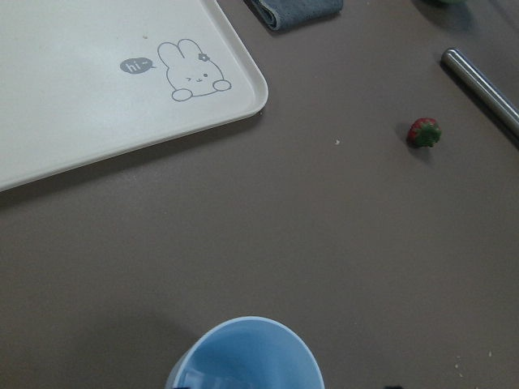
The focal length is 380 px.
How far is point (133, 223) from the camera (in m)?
0.269
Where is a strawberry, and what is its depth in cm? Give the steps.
Position in the image: (424, 133)
Edge pixels: (423, 118), (423, 146)
Apparent size = 146 - 118 = 28 px
True size ≈ 2.9 cm
Depth = focal length · true size / apparent size = 380 · 2.9 / 28 = 39.4 cm
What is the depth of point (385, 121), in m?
0.416
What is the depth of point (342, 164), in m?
0.367
